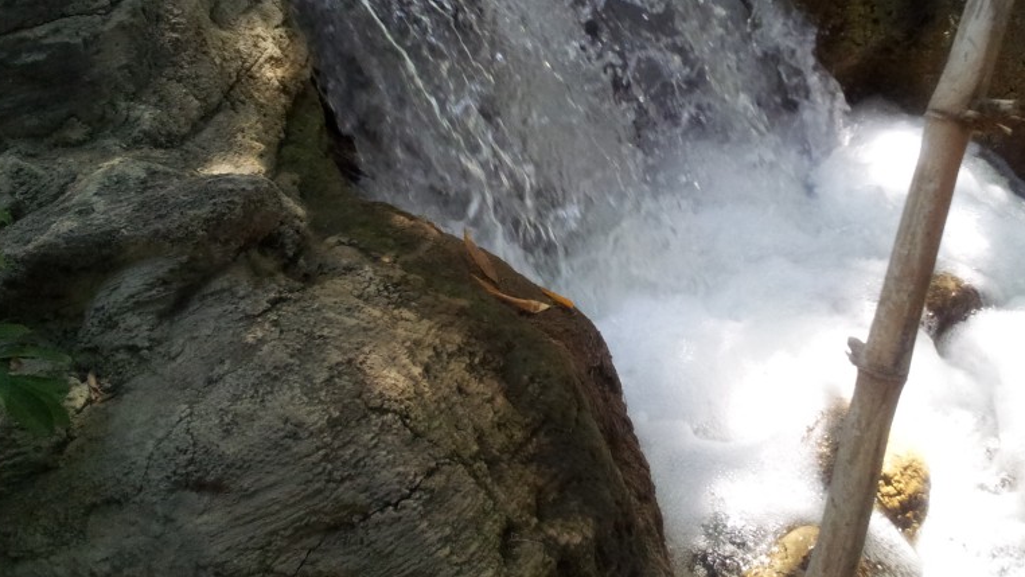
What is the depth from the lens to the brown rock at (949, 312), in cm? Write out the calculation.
Opposite edges: (925, 330), (975, 287)
Real span across the view: about 21.3 cm
Apparent span = sqrt((975 - 925)^2 + (330 - 287)^2) = 66 px
Focal length: about 1240 px
Depth = focal length * real span / apparent span = 1240 * 21.3 / 66 = 400.2 cm
